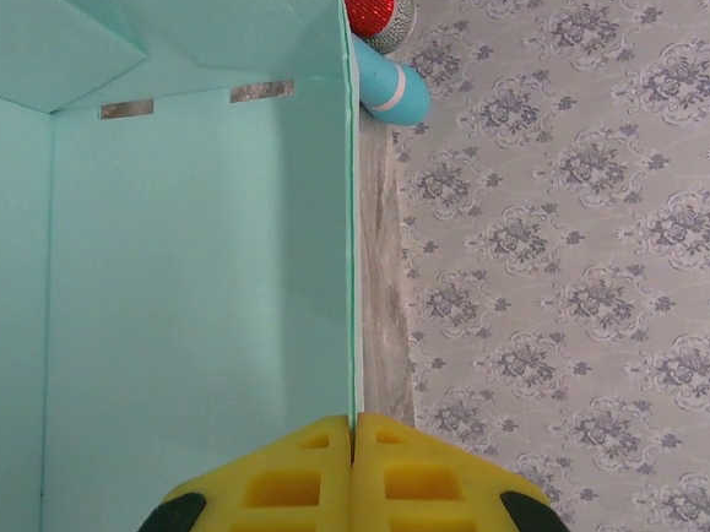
Is the distance from the camera to the point at (148,193) greater than the distance to the point at (627,514)?
Answer:
No
The point at (632,405) nearer to the lens than the point at (290,227)?
Answer:
No
Which has the lower depth value, the point at (32,39) or the point at (177,270)?
Answer:
The point at (32,39)
From the camera, how far is the point at (603,137)?
Answer:
16 in
